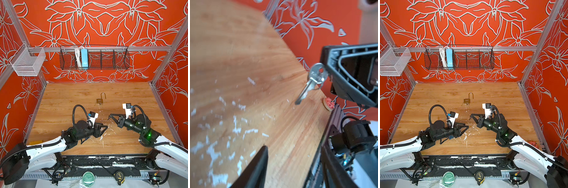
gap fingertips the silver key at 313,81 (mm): 61
